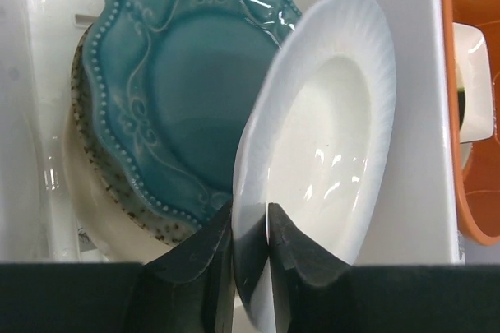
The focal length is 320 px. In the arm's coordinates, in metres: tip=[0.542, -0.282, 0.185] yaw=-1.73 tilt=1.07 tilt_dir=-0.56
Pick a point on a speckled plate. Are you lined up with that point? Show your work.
Speckled plate: pixel (172, 231)
Spot straight below the gripper: (206, 205)
Error right in the picture ~ -0.009 m
Error up in the picture ~ -0.018 m
Picture right, in the arm's axes = (cos(yaw), sin(yaw)) = (cos(-1.73), sin(-1.73)) = (-0.159, -0.987)
Picture up, in the arm's axes = (-sin(yaw), cos(yaw)) = (0.987, -0.159)
Move = error right * picture right + error up * picture up = -0.009 * (-0.159, -0.987) + (-0.018) * (0.987, -0.159) = (-0.016, 0.012) m
Goal = tip + move = (0.542, -0.282) + (-0.016, 0.012) = (0.526, -0.270) m
Distance to move = sqrt((-0.016)**2 + 0.012**2) = 0.02000 m
Lined up (within 0.02 m)? 0.02000 >= 0.02, so no
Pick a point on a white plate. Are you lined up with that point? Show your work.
White plate: pixel (312, 153)
Spot straight below the gripper: (206, 205)
Error right in the picture ~ 0.057 m
Error up in the picture ~ 0.032 m
Picture right, in the arm's axes = (cos(yaw), sin(yaw)) = (cos(-1.73), sin(-1.73)) = (-0.159, -0.987)
Picture up, in the arm's axes = (-sin(yaw), cos(yaw)) = (0.987, -0.159)
Move = error right * picture right + error up * picture up = 0.057 * (-0.159, -0.987) + 0.032 * (0.987, -0.159) = (0.023, -0.061) m
Goal = tip + move = (0.542, -0.282) + (0.023, -0.061) = (0.565, -0.343) m
Distance to move = sqrt(0.023**2 + (-0.061)**2) = 0.065 m
Lined up (within 0.02 m)? 0.065 >= 0.02, so no
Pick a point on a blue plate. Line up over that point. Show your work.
Blue plate: pixel (182, 43)
Spot straight below the gripper: (206, 205)
Error right in the picture ~ -0.010 m
Error up in the picture ~ 0.102 m
Picture right, in the arm's axes = (cos(yaw), sin(yaw)) = (cos(-1.73), sin(-1.73)) = (-0.159, -0.987)
Picture up, in the arm's axes = (-sin(yaw), cos(yaw)) = (0.987, -0.159)
Move = error right * picture right + error up * picture up = -0.010 * (-0.159, -0.987) + 0.102 * (0.987, -0.159) = (0.102, -0.006) m
Goal = tip + move = (0.542, -0.282) + (0.102, -0.006) = (0.644, -0.288) m
Distance to move = sqrt(0.102**2 + (-0.006)**2) = 0.102 m
Already lined up (within 0.02 m)? 0.102 >= 0.02, so no
